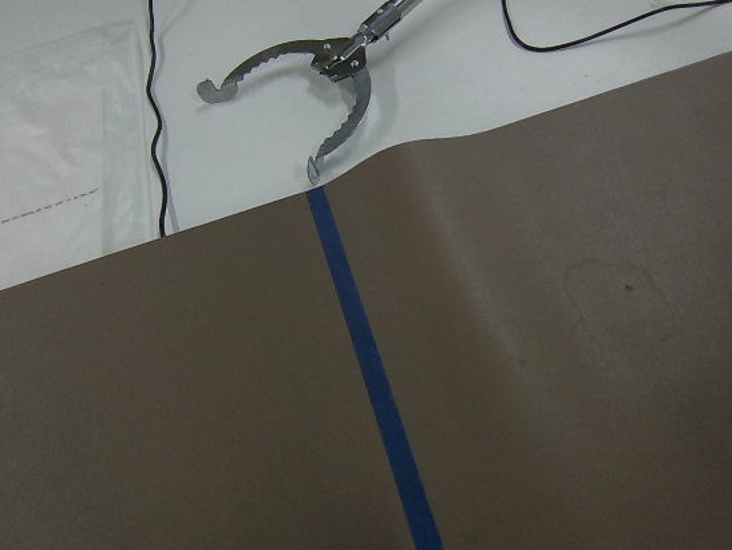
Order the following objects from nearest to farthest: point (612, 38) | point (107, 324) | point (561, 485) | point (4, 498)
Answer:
1. point (561, 485)
2. point (4, 498)
3. point (107, 324)
4. point (612, 38)

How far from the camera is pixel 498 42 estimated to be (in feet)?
1.78

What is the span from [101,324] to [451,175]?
0.19 metres

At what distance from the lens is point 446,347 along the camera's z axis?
0.28 meters

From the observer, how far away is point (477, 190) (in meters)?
0.32

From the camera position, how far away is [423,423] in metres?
0.26

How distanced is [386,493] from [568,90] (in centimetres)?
37.8

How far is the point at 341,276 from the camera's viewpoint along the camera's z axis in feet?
1.00

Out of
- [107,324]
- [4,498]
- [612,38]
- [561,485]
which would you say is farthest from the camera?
[612,38]

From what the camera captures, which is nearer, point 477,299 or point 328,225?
point 477,299

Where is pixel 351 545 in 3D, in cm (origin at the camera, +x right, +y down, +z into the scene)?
(-0.6, 10.4, 23.8)

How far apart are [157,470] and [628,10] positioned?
523mm

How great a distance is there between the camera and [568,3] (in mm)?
555

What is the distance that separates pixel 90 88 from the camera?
1.932ft

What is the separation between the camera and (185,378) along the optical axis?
289 mm

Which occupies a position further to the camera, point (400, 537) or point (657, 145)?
point (657, 145)

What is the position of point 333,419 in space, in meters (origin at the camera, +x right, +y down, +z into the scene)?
(-0.014, 0.062, 0.266)

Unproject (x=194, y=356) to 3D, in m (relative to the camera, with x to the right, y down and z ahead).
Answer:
(-0.081, 0.039, 0.295)

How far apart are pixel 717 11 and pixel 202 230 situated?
472 millimetres

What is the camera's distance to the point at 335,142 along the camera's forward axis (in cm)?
48.3

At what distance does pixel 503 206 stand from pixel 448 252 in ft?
0.13

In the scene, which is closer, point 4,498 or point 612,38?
point 4,498

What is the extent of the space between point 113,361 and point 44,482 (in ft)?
0.20
